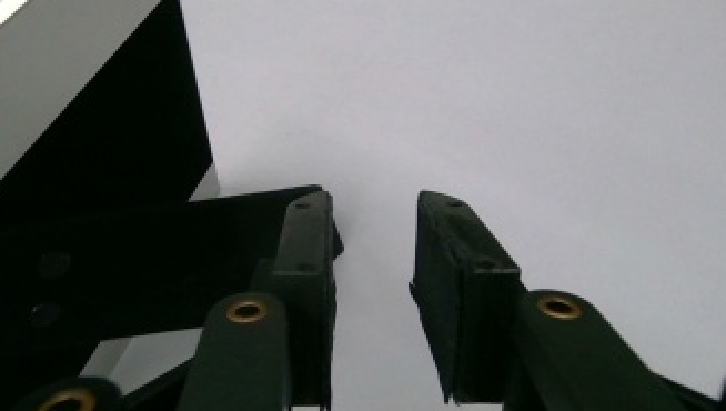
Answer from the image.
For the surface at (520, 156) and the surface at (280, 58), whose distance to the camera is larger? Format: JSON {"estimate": "surface at (280, 58)"}
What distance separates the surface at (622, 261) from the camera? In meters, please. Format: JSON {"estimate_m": 0.227}
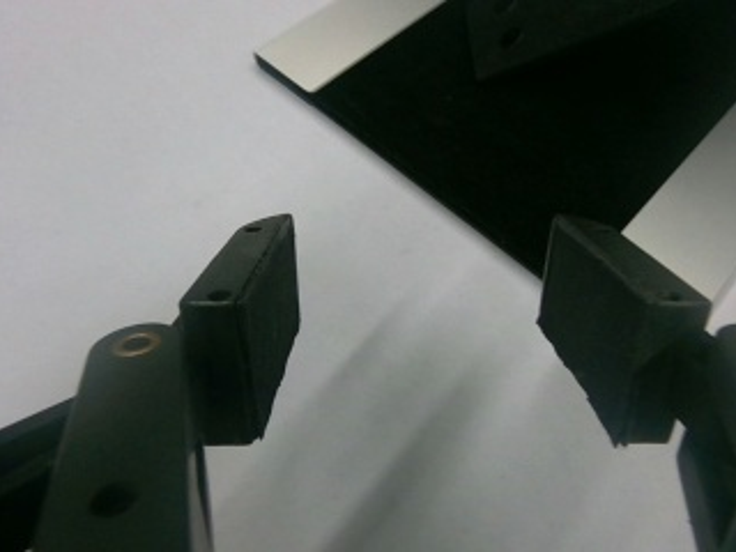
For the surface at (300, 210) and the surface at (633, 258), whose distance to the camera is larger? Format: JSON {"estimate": "surface at (300, 210)"}
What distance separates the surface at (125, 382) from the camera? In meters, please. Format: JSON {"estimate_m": 0.066}
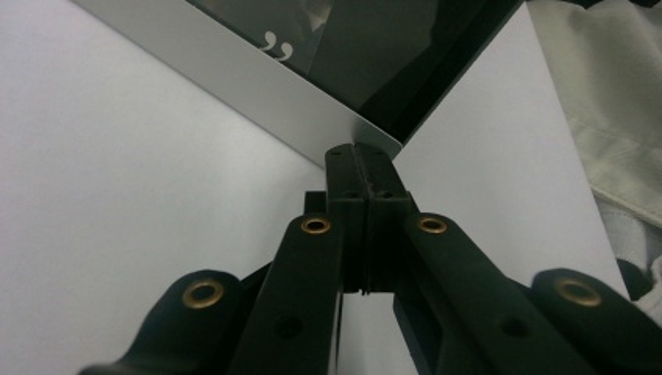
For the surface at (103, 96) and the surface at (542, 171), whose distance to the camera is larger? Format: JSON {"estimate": "surface at (542, 171)"}
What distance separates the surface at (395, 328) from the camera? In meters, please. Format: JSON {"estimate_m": 0.104}
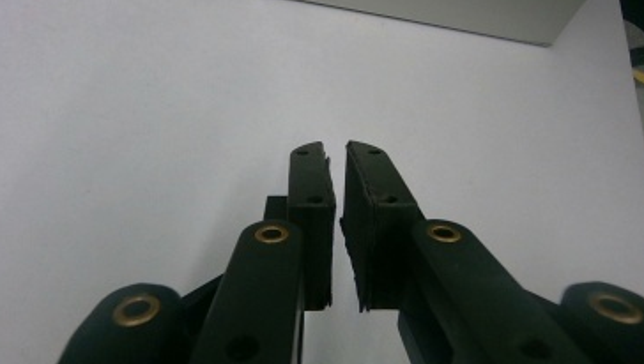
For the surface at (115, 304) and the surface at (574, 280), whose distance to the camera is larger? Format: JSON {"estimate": "surface at (574, 280)"}
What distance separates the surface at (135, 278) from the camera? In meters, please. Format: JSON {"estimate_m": 0.114}
